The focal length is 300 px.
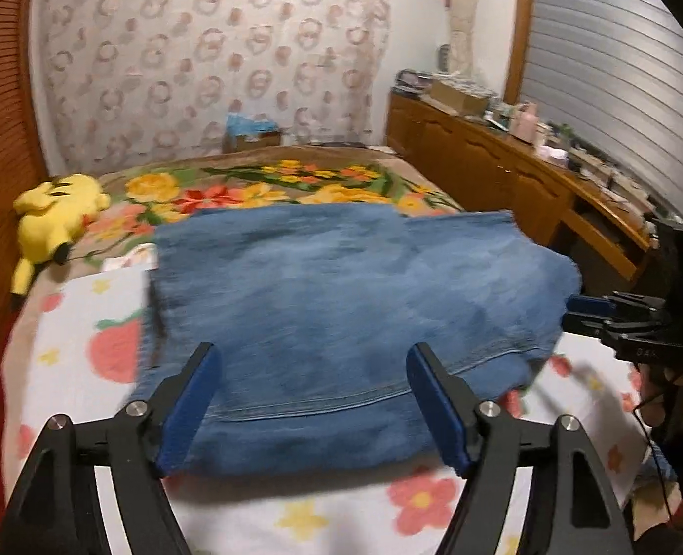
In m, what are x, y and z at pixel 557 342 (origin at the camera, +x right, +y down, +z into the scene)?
(0.253, 0.075, 0.284)

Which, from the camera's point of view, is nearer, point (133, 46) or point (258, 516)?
point (258, 516)

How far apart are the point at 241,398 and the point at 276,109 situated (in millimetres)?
1983

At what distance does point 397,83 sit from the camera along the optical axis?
1.918 m

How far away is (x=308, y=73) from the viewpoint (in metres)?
1.645

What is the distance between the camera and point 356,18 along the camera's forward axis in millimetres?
1469

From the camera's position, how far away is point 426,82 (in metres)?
1.687

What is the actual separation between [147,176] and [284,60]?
119.8 centimetres

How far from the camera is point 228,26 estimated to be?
1.238 metres

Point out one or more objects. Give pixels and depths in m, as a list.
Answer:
- folded pants (346, 295): 0.251 m
- bed (89, 335): 0.211 m
- curtain (208, 53): 1.303 m

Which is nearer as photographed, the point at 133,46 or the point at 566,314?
the point at 566,314

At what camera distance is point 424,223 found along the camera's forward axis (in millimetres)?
404

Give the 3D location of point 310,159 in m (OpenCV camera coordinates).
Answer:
(-0.129, -0.510, 1.251)

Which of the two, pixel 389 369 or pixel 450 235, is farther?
pixel 450 235

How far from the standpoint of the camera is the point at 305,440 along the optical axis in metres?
0.155

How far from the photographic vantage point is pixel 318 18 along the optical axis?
140.1cm

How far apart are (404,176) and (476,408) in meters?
1.322

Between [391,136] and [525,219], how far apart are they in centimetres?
124.7
